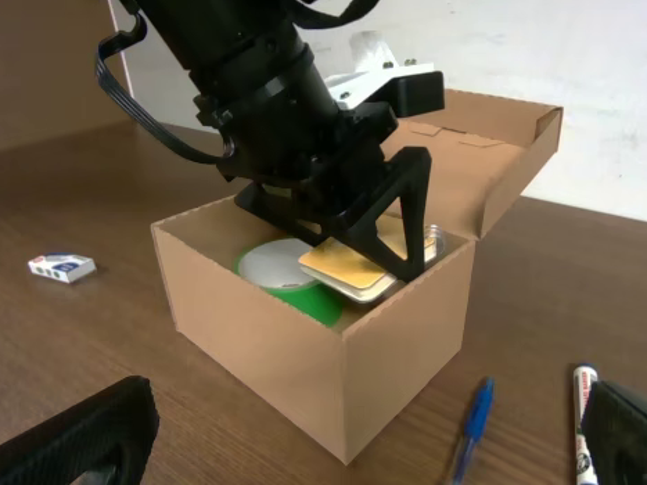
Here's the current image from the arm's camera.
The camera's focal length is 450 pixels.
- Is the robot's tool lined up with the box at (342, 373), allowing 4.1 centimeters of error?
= No.
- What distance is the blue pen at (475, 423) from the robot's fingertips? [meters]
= 0.222
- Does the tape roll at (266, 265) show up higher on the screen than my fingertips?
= Yes.
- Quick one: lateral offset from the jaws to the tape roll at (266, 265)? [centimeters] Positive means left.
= 8.2
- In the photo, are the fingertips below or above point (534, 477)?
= Above.
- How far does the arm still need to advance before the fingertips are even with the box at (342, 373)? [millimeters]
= 108
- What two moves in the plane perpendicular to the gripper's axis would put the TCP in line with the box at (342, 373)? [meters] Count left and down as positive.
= [0.015, 0.090]
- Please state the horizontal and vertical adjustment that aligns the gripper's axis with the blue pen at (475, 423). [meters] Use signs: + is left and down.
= [-0.066, 0.159]
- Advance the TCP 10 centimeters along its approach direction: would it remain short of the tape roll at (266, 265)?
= Yes.
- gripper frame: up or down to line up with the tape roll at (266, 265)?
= down
